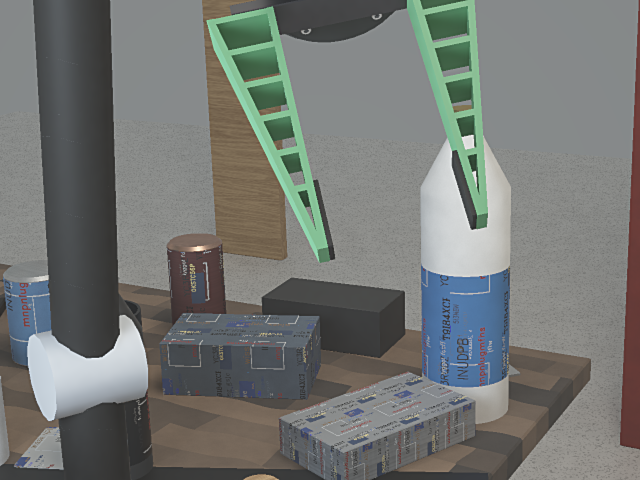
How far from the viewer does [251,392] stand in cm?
124.9

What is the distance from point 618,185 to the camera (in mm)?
4880

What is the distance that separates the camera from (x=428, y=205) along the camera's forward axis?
3.714 feet

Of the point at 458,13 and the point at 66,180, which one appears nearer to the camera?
the point at 458,13

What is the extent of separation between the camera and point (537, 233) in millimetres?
4245

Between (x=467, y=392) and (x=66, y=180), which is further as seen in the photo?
(x=467, y=392)

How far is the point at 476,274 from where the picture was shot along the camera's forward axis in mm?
1129

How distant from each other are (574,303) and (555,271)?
1.019ft

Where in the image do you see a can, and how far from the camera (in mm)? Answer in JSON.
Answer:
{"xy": [196, 275], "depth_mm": 1378}

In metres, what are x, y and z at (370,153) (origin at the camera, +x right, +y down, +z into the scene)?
(0.242, -0.415, 5.637)

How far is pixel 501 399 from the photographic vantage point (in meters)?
1.18

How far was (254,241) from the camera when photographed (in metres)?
4.06

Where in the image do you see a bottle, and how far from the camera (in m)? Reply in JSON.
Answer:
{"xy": [466, 285], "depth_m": 1.131}

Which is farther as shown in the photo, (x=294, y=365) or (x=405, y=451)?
(x=294, y=365)

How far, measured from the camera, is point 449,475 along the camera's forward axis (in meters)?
1.07

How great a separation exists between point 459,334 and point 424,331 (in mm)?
45

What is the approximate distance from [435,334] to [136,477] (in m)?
0.32

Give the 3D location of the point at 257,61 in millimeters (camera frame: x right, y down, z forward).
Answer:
(-28, -79, 523)

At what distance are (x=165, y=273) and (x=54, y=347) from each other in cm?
310.9
